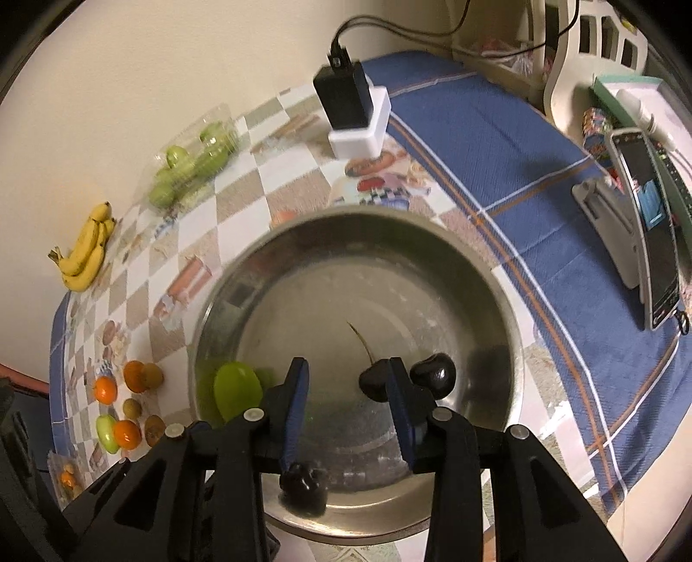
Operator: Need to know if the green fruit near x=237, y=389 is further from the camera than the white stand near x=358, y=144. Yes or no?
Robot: no
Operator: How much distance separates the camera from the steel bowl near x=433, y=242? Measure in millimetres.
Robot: 166 mm or so.
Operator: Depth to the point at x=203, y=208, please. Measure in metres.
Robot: It's roughly 0.296 m from the lens.
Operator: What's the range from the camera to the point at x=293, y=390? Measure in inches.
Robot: It's roughly 3.7 in from the lens.
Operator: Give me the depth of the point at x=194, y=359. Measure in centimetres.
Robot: I'd say 18.5 cm.
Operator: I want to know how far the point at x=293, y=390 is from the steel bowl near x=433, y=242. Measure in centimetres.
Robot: I'd say 12.7 cm.
